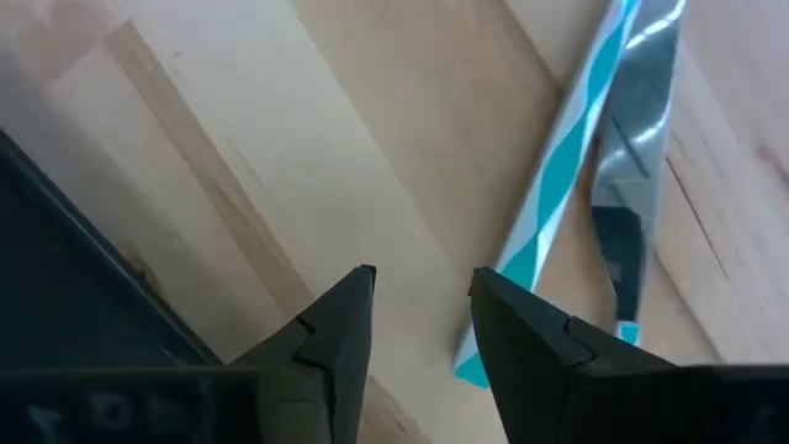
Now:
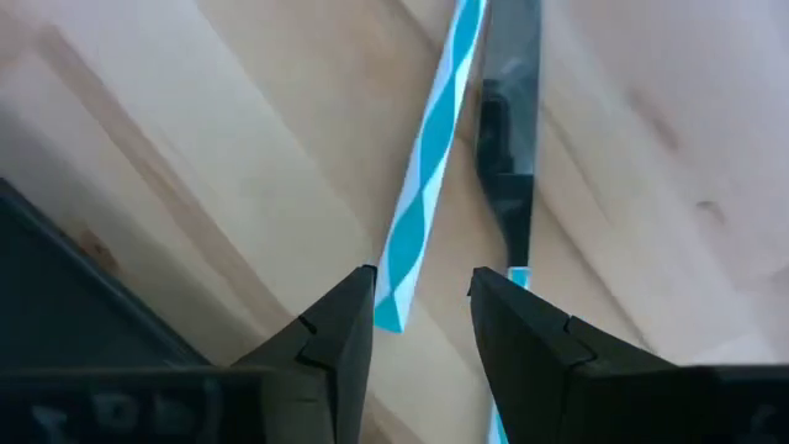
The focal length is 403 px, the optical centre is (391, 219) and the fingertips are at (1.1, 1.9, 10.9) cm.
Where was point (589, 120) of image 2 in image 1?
[715, 175]
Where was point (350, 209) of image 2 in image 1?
[446, 254]
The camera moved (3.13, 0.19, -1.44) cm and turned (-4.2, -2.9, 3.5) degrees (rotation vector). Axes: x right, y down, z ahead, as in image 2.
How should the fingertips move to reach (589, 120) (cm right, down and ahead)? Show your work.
In image 1: (715, 175)
Lens distortion: small
Corrected for the turn = (715, 175) rotated by (4.2, 2.9, -3.5) degrees = (750, 121)
Disparity in x = 750 - 589 = 161 px
Pixels from centre = 750 - 391 = 359 px
Depth = (focal length × move right - pixels from centre × move ahead) / disparity = (403 × 3.13 - 359 × (-1.44)) / 161 = (1261.39 - (-516.96)) / 161 = 1778.35 / 161 = 11.0 cm
Right of the camera = (x - centre x) × depth / focal length = (589 - 391) × 11.0 / 403 = 5.4 cm
Down from the camera = (y - centre y) × depth / focal length = (120 - 219) × 11.0 / 403 = -2.7 cm
From the fingertips = (right, down, depth) - fingertips = (5.4, -2.7, 11.0) - (1.1, 1.9, 10.9) = (4.3, -4.6, 0.1) cm
Between the fingers? no
